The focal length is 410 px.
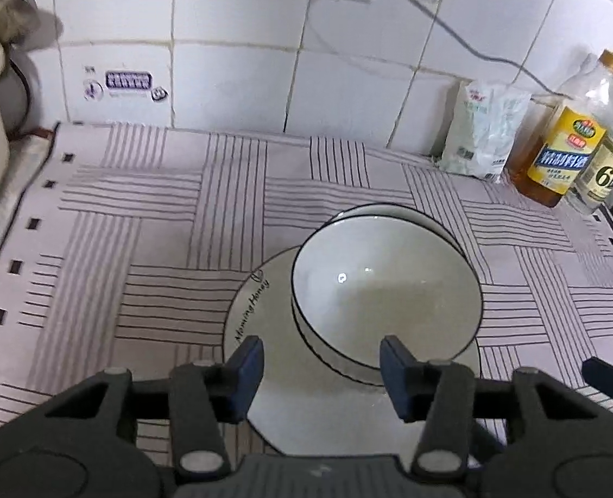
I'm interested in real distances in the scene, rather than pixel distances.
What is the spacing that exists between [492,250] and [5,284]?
0.537m

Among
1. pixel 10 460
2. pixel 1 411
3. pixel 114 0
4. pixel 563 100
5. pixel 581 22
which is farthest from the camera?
pixel 563 100

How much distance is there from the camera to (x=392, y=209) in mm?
272

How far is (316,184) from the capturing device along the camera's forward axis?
474mm

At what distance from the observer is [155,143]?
1.525 ft

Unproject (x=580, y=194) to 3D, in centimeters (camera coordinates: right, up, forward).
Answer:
(44.7, 9.0, 55.3)

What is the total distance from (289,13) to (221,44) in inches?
3.40

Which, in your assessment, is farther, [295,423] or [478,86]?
[478,86]

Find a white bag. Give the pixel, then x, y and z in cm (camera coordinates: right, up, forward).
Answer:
[484,130], at (23.1, 15.6, 48.0)

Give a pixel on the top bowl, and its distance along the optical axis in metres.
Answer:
[386,290], 0.267 metres

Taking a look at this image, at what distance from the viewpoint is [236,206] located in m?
0.430

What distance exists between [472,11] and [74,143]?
516mm

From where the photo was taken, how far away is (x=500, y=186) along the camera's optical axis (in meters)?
0.553

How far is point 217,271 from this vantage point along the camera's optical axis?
37.3cm

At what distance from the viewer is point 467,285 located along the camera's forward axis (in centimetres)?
24.4

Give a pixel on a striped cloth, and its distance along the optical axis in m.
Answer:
[139, 219], 0.396 m

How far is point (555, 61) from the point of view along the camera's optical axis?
44.8cm

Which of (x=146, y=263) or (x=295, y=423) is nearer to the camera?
(x=295, y=423)

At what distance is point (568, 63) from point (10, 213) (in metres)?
0.742

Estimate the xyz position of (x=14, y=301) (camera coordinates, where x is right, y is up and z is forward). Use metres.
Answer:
(-0.272, -0.048, 0.307)

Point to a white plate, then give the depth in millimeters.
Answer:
(259,306), 316 millimeters
